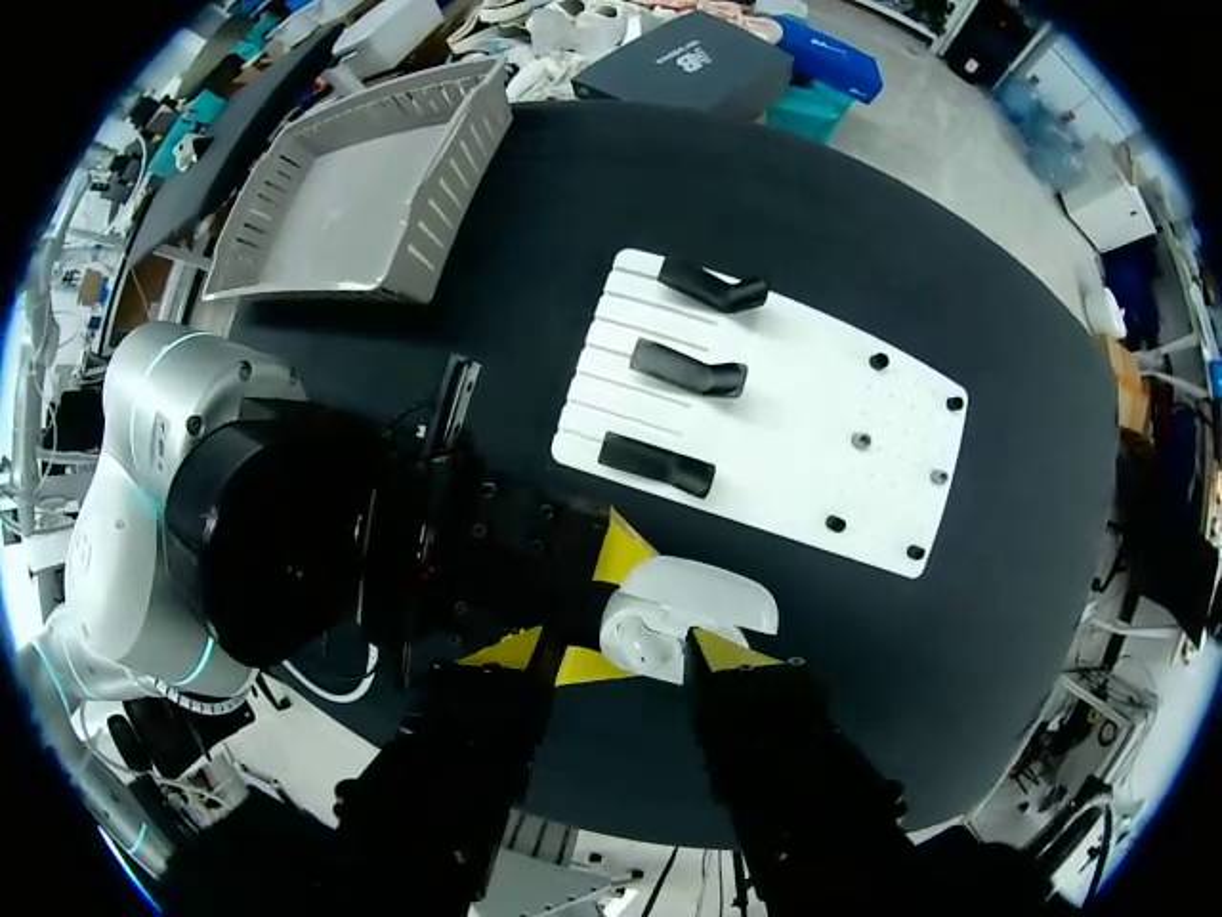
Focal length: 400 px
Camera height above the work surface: 27.3 centimetres.
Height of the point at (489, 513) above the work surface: 15.2 centimetres.
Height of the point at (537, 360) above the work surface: 0.0 centimetres.
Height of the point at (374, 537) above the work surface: 16.2 centimetres.
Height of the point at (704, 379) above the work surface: 3.1 centimetres.
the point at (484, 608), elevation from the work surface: 15.2 centimetres.
